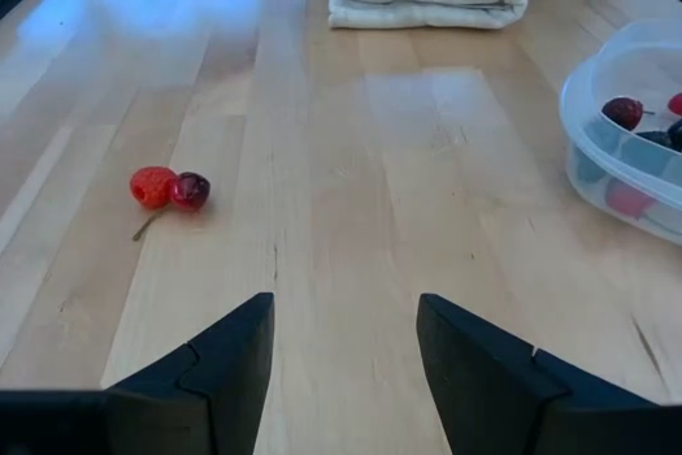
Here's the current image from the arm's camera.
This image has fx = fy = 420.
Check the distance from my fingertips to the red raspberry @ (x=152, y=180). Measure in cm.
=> 17.2 cm
